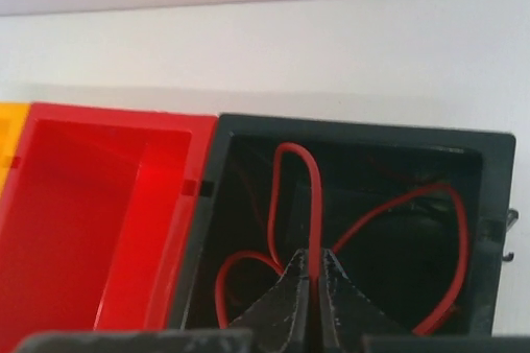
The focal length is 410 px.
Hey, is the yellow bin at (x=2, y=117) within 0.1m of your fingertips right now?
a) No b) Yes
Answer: a
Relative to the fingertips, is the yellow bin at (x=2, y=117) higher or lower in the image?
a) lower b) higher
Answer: b
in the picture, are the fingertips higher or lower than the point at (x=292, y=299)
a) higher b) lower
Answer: a
